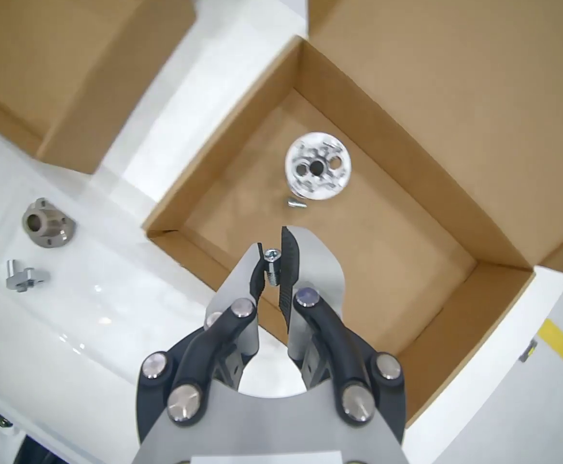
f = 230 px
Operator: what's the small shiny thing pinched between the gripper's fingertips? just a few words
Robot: a small metal bolt
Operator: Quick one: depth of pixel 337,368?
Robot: 6.6 cm.
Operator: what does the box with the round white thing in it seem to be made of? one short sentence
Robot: it seems to be made of brown cardboard.
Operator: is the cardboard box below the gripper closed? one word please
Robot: no
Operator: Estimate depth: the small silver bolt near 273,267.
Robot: 11.8 cm.
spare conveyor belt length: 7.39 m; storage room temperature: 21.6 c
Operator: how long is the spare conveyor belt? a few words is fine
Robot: 7.39 m
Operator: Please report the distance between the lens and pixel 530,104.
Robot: 16.3 cm.
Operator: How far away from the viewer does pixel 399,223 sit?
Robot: 27.0 cm.
